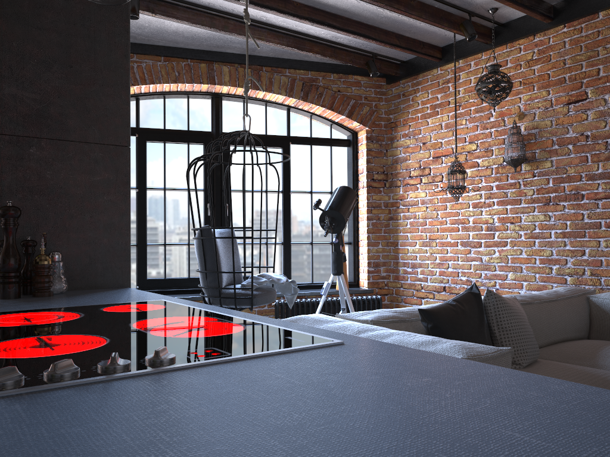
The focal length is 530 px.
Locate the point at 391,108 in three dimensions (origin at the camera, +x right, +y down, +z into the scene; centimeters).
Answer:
(87, -125, 530)

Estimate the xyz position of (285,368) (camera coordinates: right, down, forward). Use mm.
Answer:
(-24, 170, 661)

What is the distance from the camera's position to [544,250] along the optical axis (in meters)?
3.99

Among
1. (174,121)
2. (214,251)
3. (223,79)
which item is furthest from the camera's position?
(174,121)

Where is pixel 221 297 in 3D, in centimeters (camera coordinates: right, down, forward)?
(-51, 40, 321)

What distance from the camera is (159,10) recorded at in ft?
12.3

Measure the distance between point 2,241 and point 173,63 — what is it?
3.44 meters

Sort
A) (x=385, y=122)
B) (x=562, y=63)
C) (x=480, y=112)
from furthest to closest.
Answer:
1. (x=385, y=122)
2. (x=480, y=112)
3. (x=562, y=63)

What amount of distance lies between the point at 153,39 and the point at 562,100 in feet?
10.8

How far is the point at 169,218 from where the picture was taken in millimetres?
41426

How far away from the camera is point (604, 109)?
11.9 ft

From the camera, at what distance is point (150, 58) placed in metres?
4.64

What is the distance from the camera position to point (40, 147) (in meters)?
1.71

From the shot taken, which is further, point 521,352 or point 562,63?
point 562,63

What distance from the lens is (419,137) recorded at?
197 inches

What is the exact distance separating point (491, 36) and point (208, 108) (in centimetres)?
3995

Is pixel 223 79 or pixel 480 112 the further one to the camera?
pixel 223 79

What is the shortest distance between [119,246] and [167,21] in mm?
2867

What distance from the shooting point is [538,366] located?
249 centimetres

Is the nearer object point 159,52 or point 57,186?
point 57,186

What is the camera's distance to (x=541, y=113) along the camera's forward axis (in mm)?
4005

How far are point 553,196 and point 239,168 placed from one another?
39.7 meters

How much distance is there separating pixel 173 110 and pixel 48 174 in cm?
4213
